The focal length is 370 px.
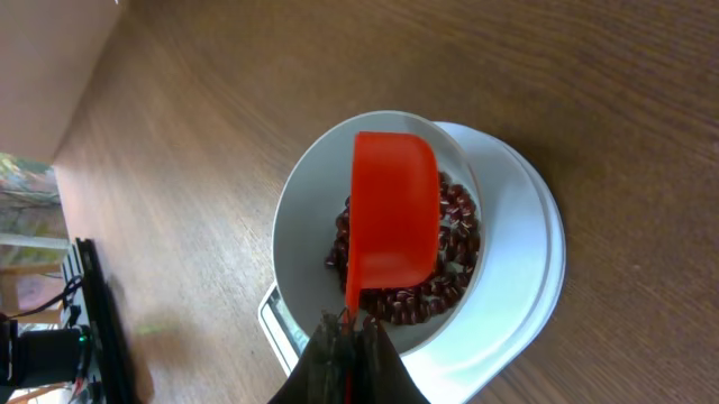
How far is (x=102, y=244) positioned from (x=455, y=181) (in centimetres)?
57.5

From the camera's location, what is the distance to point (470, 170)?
0.156 metres

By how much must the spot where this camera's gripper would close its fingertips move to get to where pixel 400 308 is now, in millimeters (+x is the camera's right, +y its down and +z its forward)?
(24, 23, 103)

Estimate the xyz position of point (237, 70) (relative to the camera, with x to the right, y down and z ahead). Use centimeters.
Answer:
(-14.2, -15.7, 43.4)

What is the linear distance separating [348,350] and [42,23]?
0.913 metres

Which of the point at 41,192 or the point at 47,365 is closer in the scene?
the point at 47,365

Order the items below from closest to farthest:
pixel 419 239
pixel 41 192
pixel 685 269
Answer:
pixel 419 239 < pixel 685 269 < pixel 41 192

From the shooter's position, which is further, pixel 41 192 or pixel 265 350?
pixel 41 192

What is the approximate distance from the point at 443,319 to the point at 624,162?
0.128 m

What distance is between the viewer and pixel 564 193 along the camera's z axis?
206 millimetres

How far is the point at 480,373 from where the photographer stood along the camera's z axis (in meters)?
0.190

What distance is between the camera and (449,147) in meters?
0.166

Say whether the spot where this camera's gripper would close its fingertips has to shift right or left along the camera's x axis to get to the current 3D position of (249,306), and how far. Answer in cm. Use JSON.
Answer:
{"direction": "left", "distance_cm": 9.8}

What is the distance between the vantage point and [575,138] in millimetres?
209

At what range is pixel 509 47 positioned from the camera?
243mm

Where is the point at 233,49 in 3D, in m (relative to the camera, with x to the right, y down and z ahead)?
(-0.152, -0.188, 0.449)

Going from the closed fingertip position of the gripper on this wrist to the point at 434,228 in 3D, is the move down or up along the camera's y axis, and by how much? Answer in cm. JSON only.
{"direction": "up", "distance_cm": 2.7}

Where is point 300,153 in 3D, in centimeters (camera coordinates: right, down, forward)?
(-5.2, -4.5, 33.9)

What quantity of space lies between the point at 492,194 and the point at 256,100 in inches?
11.68

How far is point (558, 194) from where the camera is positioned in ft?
0.681

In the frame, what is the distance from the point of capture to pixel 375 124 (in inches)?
7.36

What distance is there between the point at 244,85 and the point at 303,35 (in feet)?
0.311

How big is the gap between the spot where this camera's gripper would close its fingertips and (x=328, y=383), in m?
0.035

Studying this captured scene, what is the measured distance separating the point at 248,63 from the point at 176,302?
0.934ft

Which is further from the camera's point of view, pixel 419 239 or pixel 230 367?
pixel 230 367

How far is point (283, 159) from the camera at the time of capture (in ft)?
1.151

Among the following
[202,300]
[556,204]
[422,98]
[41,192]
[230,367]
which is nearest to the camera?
[556,204]
